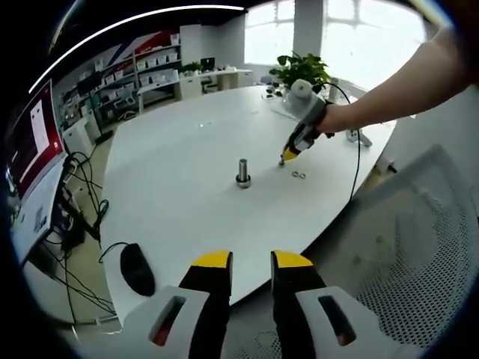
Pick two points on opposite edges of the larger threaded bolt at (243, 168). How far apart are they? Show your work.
Real span ≈ 6.9 cm
Endpoints: (243, 158), (243, 188)
Span in pixels = 188 − 158 = 30 px
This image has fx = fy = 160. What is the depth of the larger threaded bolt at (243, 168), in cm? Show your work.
Distance from the camera = focal length × real span ÷ span in pixels = 160 × 6.9 ÷ 30 = 36.8 cm
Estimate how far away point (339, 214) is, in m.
0.322
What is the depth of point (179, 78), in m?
2.582
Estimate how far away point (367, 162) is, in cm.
46.4
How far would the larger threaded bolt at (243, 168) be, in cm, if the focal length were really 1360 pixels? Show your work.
Distance from the camera = focal length × real span ÷ span in pixels = 1360 × 6.9 ÷ 30 = 312.8 cm
